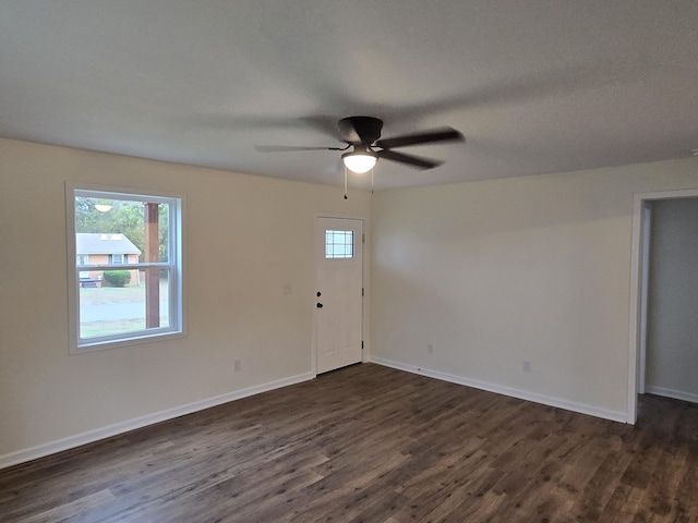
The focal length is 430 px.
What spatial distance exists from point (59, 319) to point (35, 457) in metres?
1.02

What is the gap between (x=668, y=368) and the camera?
4688mm

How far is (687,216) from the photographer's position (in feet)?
14.7

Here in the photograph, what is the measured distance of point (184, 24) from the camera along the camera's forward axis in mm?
1485

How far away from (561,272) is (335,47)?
356 cm

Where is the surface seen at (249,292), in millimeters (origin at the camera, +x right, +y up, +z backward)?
(-1063, -331, -4543)

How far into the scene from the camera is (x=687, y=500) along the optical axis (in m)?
2.72

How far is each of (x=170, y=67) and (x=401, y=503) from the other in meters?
2.74

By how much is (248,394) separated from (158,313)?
4.26 feet

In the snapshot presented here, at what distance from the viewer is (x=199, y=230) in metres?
4.11

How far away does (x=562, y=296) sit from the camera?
14.0 feet

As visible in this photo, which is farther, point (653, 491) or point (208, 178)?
point (208, 178)

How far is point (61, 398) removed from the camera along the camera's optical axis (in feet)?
10.9

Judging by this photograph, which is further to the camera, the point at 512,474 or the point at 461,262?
the point at 461,262

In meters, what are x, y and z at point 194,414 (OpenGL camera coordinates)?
(-1.47, -1.46, -4.06)

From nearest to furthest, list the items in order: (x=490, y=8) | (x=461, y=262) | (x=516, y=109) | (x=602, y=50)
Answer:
(x=490, y=8) → (x=602, y=50) → (x=516, y=109) → (x=461, y=262)

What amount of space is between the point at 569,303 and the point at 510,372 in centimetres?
100

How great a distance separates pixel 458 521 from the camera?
252 cm

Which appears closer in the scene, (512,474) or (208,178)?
(512,474)

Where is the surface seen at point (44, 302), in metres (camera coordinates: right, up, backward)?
(-2.31, -0.31, -3.22)

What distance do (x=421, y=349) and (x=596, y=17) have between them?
4.46 metres

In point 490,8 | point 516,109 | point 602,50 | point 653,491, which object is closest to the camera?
point 490,8

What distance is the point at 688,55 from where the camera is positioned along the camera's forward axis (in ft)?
5.46
